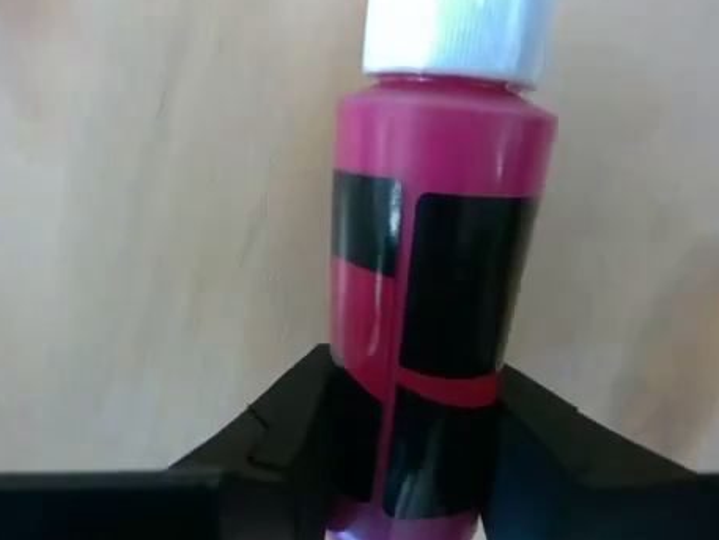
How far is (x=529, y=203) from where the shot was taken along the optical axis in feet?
0.234

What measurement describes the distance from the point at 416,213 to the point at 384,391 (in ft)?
0.089

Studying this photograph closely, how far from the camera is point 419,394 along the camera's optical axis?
0.246ft

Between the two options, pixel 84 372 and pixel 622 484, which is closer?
pixel 622 484

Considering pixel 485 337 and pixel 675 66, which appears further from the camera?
pixel 675 66

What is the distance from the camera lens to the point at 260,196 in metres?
0.110

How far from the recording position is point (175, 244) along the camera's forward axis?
0.112 meters

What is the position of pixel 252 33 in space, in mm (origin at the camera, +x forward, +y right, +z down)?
(104, -22, -48)

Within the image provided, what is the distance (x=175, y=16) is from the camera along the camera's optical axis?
0.102 meters

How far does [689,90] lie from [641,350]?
58mm

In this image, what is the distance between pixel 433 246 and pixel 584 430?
3.2 cm

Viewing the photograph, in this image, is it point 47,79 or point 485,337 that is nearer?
point 485,337

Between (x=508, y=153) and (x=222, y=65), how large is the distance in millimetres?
66

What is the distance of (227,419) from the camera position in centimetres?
12.0

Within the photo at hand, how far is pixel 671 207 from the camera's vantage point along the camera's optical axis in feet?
0.371

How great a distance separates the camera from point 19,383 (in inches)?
4.61

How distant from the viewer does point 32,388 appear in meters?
0.117

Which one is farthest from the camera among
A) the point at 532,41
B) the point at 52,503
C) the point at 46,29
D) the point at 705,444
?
the point at 705,444

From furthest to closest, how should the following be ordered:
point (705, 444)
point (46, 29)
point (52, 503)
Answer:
1. point (705, 444)
2. point (46, 29)
3. point (52, 503)

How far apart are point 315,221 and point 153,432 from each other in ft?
0.211

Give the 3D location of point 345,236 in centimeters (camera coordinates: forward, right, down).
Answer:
(7.6, -0.2, -0.5)

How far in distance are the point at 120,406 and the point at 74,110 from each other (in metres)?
0.067

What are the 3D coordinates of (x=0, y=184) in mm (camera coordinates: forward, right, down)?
(108, -78, -18)
